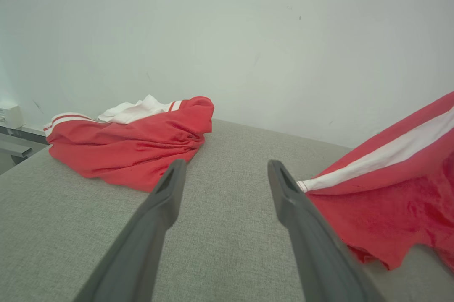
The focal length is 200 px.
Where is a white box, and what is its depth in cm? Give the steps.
Location: (6, 110)
Endpoints: (3, 101), (11, 128)
Size in the image = √((11 − 3)² + (128 − 101)²) = 28 px
Real size ≈ 11.0 cm
Depth = focal length × real size ÷ size in the image = 200 × 11.0 ÷ 28 = 78.6 cm
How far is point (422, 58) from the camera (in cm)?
49.7
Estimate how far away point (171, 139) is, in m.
0.287
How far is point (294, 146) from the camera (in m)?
0.401
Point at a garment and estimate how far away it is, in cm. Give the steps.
Location: (119, 152)
Endpoints: (61, 161), (211, 130)
Size in the image = √((211 − 61)² + (161 − 130)²) = 153 px
Real size ≈ 21.4 cm
Depth = focal length × real size ÷ size in the image = 200 × 21.4 ÷ 153 = 28.0 cm
